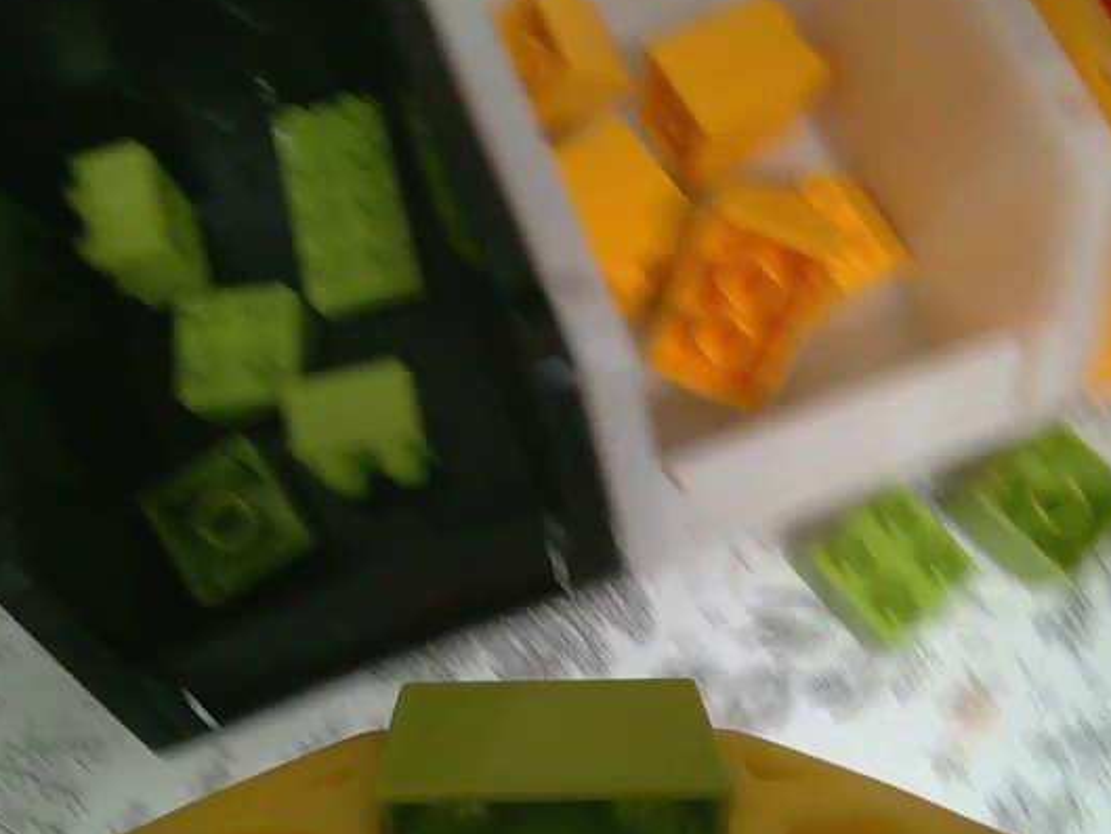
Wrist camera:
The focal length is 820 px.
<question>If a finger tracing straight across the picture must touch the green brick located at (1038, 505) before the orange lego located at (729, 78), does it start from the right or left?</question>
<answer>Right</answer>
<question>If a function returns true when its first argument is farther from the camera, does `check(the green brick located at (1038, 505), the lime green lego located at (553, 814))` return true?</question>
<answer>Yes</answer>
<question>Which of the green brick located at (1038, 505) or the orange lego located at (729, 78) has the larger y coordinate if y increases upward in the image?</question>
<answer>The orange lego</answer>
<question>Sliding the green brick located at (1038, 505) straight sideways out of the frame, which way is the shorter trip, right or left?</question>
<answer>Right</answer>
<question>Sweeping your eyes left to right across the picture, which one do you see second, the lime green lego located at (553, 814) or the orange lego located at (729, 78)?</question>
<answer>The orange lego</answer>
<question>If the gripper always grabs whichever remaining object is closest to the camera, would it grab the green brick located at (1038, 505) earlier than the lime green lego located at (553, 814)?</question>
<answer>No</answer>
